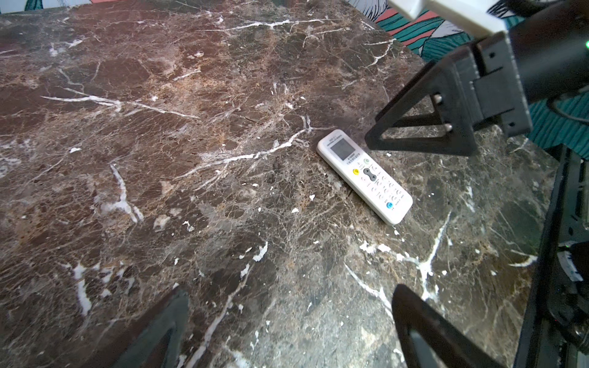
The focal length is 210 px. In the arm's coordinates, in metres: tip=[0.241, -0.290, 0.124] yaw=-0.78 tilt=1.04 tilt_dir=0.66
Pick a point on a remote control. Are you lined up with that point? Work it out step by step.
Remote control: pixel (377, 188)
Going straight down, the gripper lands at: (259, 307)
Gap right in the image ≈ 0.132 m
Gap up in the image ≈ 0.117 m
Image right, in the arm's axes = (cos(yaw), sin(yaw)) = (cos(-0.78), sin(-0.78)) = (0.711, -0.703)
Image up, in the arm's axes = (-sin(yaw), cos(yaw)) = (0.703, 0.711)
Move = gap right × image right + gap up × image up = 0.132 × (0.711, -0.703) + 0.117 × (0.703, 0.711) = (0.176, -0.010) m
New position = tip + move = (0.241, -0.290) + (0.176, -0.010) = (0.417, -0.300) m
Distance to move = √(0.176² + (-0.010)²) = 0.176 m
Lined up (within 0.02 m)? 0.176 ≥ 0.02, so no
